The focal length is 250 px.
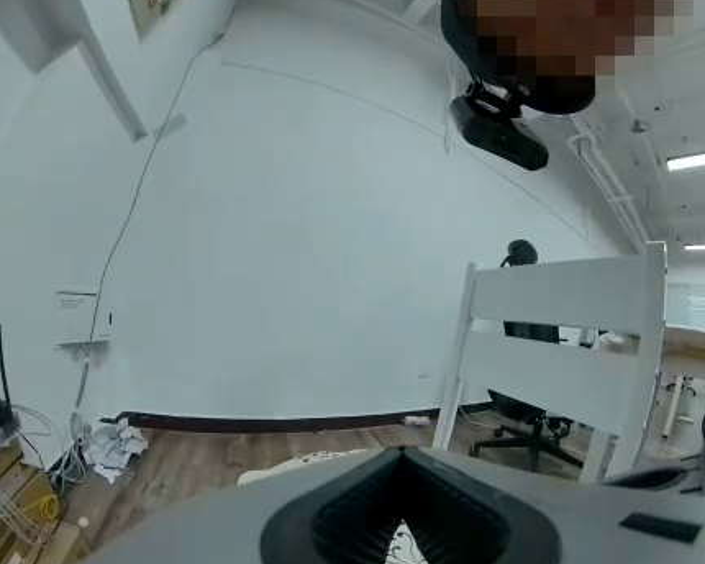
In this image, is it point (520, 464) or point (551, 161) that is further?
point (551, 161)

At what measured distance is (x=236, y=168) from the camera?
1.213 m

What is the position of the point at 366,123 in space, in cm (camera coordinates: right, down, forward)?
(5.8, -96.9, 144.4)

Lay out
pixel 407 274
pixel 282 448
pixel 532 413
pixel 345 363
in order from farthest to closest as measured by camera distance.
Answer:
pixel 407 274 > pixel 345 363 > pixel 282 448 > pixel 532 413

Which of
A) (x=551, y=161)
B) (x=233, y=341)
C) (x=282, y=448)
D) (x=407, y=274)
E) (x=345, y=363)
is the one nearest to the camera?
(x=282, y=448)

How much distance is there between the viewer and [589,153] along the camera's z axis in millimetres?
1733

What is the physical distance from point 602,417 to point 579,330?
10.028 feet

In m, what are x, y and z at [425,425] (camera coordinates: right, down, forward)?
(0.441, 0.895, 1.340)

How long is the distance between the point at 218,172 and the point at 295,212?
1.431 feet

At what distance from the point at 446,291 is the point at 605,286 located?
53.79 inches

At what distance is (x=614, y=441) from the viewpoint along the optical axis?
0.348m

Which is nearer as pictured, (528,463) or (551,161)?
(528,463)

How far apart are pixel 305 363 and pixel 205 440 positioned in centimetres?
62.6

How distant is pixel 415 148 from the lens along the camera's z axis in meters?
1.543

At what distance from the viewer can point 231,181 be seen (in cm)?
120.4

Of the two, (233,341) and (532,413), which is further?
(233,341)

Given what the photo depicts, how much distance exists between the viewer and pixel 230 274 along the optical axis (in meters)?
1.176

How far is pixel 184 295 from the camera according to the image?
3.615 ft

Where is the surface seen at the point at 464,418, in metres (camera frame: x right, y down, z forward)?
(0.759, 0.933, 1.421)

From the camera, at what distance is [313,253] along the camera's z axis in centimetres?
130.6

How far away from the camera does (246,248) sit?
47.60 inches

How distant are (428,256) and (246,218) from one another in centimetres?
104.6

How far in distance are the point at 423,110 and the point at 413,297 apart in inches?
52.14
